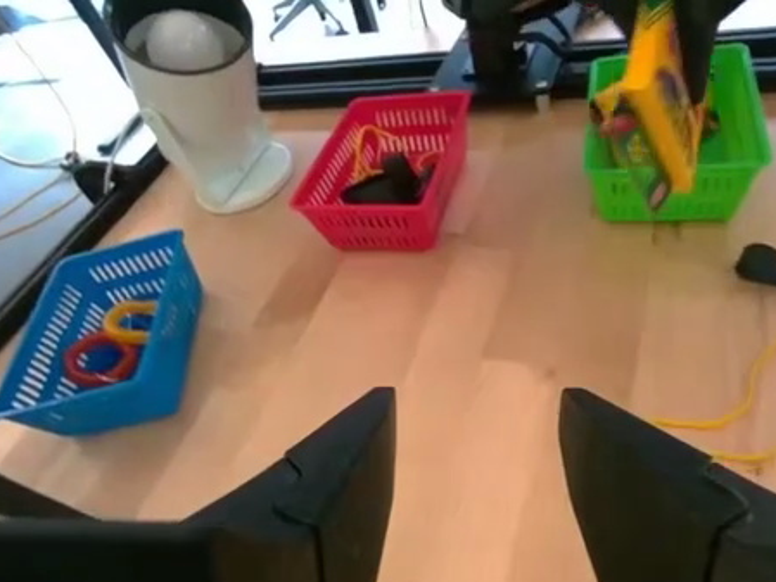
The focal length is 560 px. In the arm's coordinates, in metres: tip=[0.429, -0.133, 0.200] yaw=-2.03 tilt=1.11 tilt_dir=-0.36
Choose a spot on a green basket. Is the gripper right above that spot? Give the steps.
Green basket: pixel (733, 147)
Spot straight below the gripper: below the picture
Gap right in the picture ≈ 0.190 m
Gap up in the picture ≈ 0.313 m
Picture right, in the arm's axes = (cos(yaw), sin(yaw)) = (cos(-2.03), sin(-2.03)) = (-0.443, -0.896)
Picture up, in the arm's axes = (-sin(yaw), cos(yaw)) = (0.896, -0.443)
Move = gap right * picture right + gap up * picture up = 0.190 * (-0.443, -0.896) + 0.313 * (0.896, -0.443) = (0.196, -0.309) m
Goal = tip + move = (0.429, -0.133) + (0.196, -0.309) = (0.625, -0.442) m
Distance to move = sqrt(0.196^2 + (-0.309)^2) = 0.366 m
Lined up (within 0.02 m)? 0.366 >= 0.02, so no
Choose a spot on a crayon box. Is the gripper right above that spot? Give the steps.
Crayon box: pixel (654, 113)
Spot straight below the gripper: below the picture
Gap right in the picture ≈ 0.087 m
Gap up in the picture ≈ 0.180 m
Picture right, in the arm's axes = (cos(yaw), sin(yaw)) = (cos(-2.03), sin(-2.03)) = (-0.443, -0.896)
Picture up, in the arm's axes = (-sin(yaw), cos(yaw)) = (0.896, -0.443)
Move = gap right * picture right + gap up * picture up = 0.087 * (-0.443, -0.896) + 0.180 * (0.896, -0.443) = (0.123, -0.158) m
Goal = tip + move = (0.429, -0.133) + (0.123, -0.158) = (0.552, -0.291) m
Distance to move = sqrt(0.123^2 + (-0.158)^2) = 0.200 m
Lined up (within 0.02 m)? 0.200 >= 0.02, so no
